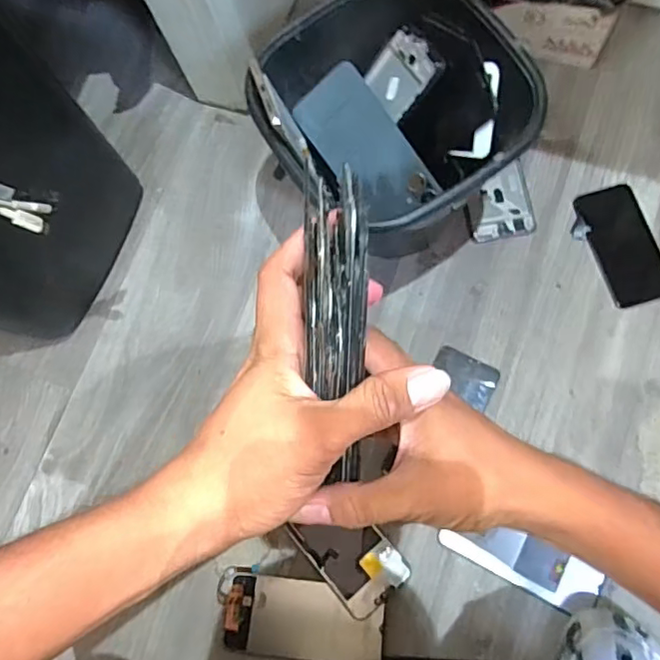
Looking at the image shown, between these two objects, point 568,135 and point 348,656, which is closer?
point 348,656

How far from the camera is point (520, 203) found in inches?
25.58

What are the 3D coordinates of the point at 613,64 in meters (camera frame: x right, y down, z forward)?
(0.347, -0.325, 0.675)

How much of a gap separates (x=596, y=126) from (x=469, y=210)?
0.603 feet

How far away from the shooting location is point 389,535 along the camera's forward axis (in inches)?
22.60

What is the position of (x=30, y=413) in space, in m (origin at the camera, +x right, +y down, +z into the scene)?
(-0.337, 0.094, 0.637)

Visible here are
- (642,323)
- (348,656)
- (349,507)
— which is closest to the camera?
(349,507)

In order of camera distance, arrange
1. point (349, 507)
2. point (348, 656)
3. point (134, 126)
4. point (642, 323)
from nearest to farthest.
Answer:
point (349, 507)
point (348, 656)
point (642, 323)
point (134, 126)

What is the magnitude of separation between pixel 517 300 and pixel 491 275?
0.132ft

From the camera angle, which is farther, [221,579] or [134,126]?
[134,126]

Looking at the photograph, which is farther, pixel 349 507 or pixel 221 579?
pixel 221 579

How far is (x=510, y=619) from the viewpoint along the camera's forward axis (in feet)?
1.803

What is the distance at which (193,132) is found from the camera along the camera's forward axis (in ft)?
2.318

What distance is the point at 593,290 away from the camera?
618mm

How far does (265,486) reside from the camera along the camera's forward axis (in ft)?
0.765

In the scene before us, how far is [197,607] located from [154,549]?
1.304 feet

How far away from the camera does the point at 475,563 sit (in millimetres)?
564

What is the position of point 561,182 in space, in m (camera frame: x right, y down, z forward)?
(0.271, -0.173, 0.650)

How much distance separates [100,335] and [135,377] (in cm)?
6.9

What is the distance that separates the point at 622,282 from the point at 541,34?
1.001 feet

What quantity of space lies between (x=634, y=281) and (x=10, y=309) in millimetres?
666

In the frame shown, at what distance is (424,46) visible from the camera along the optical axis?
50.7 centimetres

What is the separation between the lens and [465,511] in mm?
286
